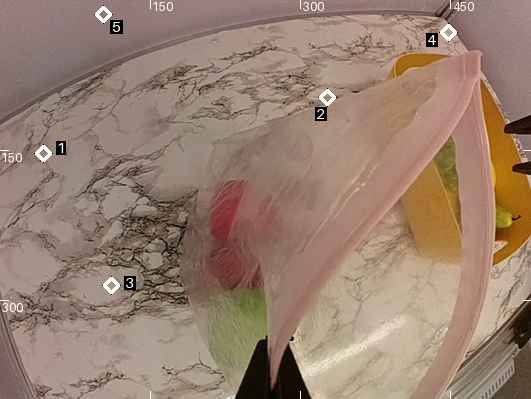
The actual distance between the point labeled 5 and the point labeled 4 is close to seven hundred sixty-nine millimetres.
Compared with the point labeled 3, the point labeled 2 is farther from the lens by one hundred millimetres.
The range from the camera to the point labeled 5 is three hundred eleven millimetres.
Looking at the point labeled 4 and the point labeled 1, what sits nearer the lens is the point labeled 1.
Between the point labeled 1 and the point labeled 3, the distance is two hundred forty-eight millimetres.
